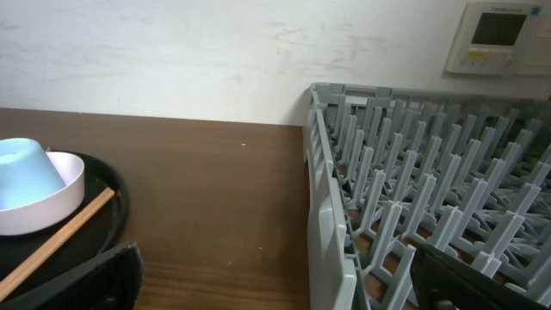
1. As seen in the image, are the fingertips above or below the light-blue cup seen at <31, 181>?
Below
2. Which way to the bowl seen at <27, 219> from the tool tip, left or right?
left
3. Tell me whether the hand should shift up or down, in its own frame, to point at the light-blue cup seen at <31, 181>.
down
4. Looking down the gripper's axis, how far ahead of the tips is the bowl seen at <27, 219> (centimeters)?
16.8
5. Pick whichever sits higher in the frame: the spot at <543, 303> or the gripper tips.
The gripper tips
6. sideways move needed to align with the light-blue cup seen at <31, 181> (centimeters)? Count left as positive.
26.7
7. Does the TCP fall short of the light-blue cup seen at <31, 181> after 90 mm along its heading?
Yes
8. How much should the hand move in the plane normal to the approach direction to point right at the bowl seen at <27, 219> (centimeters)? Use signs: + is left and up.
26.5, -11.7
